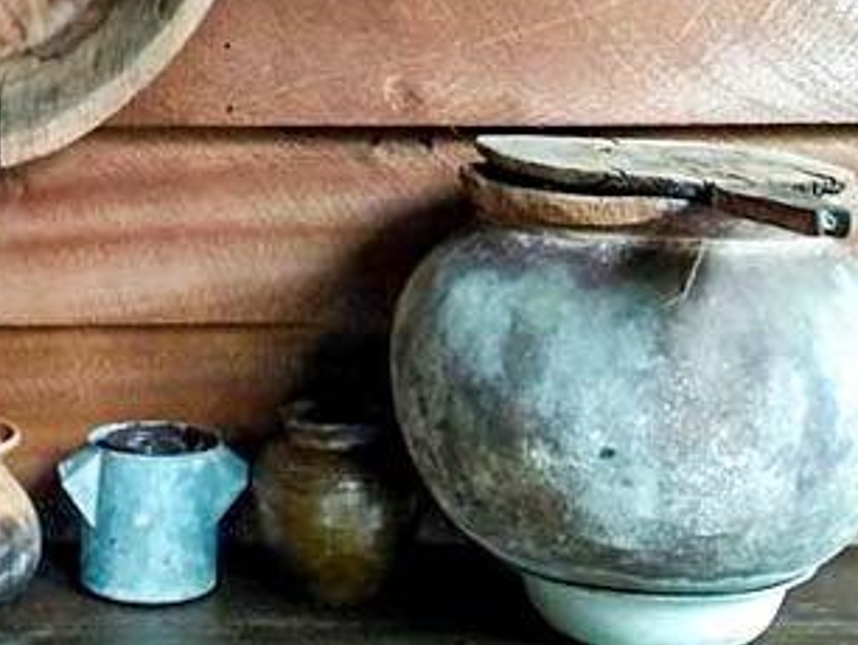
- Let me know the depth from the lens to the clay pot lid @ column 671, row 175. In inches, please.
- 66.0 inches from the camera.
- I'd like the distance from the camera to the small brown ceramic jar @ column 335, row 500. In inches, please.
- Roughly 70.7 inches.
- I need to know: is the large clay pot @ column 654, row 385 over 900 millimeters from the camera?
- yes
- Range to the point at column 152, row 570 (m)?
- I'd say 1.807 meters.
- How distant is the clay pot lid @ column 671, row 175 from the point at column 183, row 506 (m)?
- roughly 0.434 meters
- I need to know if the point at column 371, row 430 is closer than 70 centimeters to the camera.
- no
